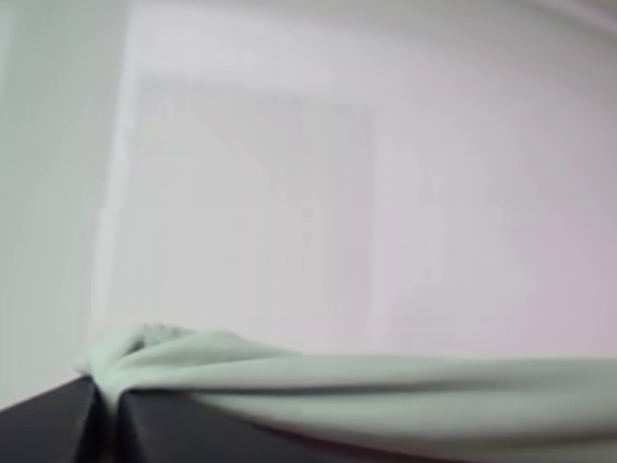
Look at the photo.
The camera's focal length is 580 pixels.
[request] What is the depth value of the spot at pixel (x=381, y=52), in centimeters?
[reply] 65.6
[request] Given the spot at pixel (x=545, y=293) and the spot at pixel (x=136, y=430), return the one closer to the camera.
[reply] spot at pixel (x=136, y=430)
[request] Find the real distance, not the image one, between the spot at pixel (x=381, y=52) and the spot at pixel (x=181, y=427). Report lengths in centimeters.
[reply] 64.1
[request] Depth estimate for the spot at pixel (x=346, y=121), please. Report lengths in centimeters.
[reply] 62.1
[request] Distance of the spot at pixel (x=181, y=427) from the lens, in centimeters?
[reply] 6.9
